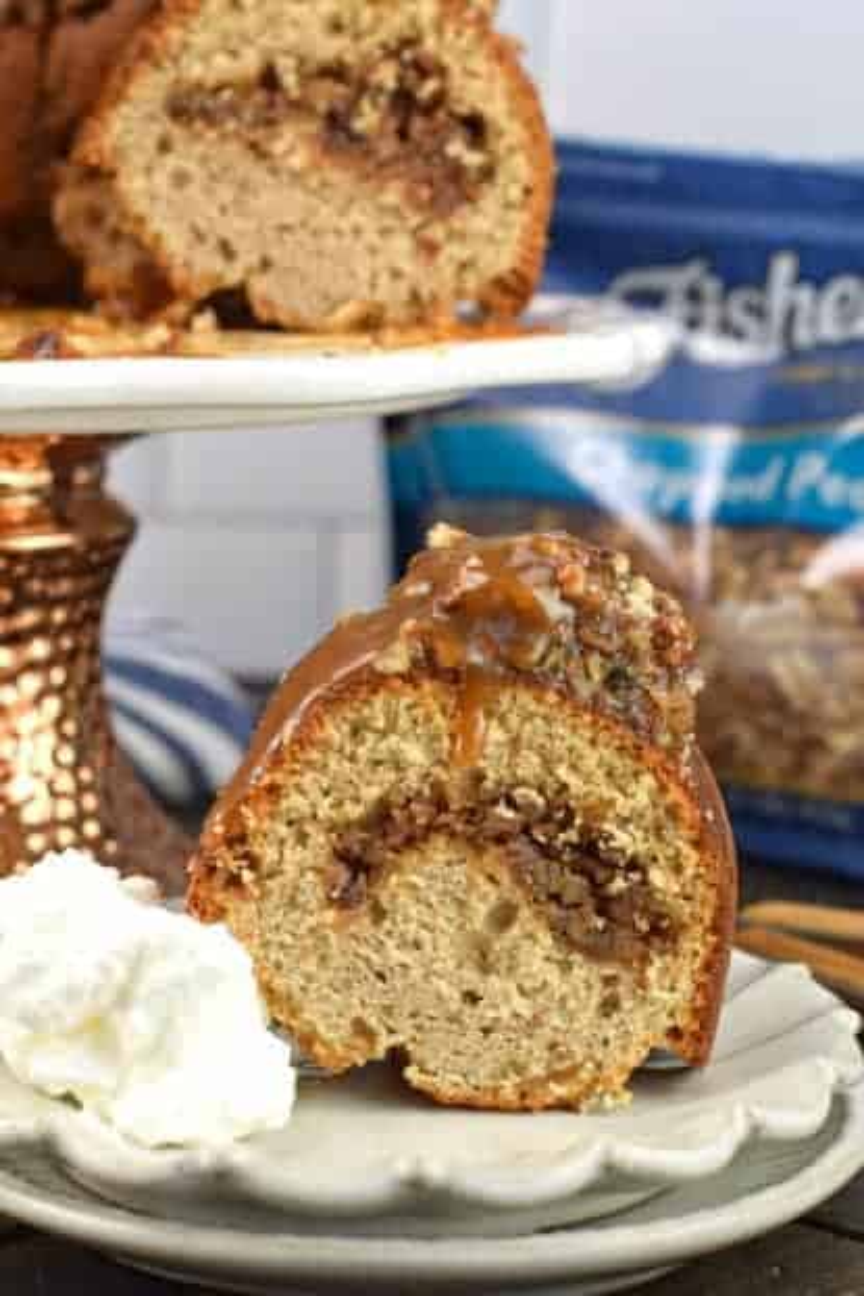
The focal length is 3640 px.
1. Distance of the slice of bundt cake at column 486, row 834 from the lens? Tell me briefly.
Roughly 575 millimetres from the viewpoint.
2. Where along the depth axis is the blue and white striped napkin, counting from the camera? Tell me briefly.
848 millimetres, roughly.
3. how much farther is the spot at column 190, row 455 compared to the spot at column 271, row 784
Tell me briefly.
by 419 millimetres
4. Please compute the straight-line distance between the blue and white striped napkin at column 173, row 711 and the slice of bundt cake at column 486, row 834. Tell me briefly.
They're about 282 millimetres apart.
5. In this picture, how far from the camera is the spot at column 448, row 963? Tell me briefly.
Depth: 581 millimetres.
6. If I'm looking through this camera, how far away is the spot at column 565, row 588? Tell me briefly.
It's roughly 569 millimetres from the lens.
